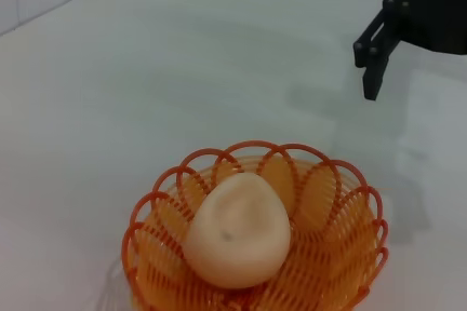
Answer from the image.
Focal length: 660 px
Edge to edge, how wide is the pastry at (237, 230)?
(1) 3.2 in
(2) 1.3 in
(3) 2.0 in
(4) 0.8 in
(3) 2.0 in
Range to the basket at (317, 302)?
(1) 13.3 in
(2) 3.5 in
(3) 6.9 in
(1) 13.3 in
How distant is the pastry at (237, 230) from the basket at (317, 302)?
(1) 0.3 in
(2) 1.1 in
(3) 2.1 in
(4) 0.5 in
(3) 2.1 in
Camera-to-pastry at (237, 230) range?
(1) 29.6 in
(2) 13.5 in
(2) 13.5 in
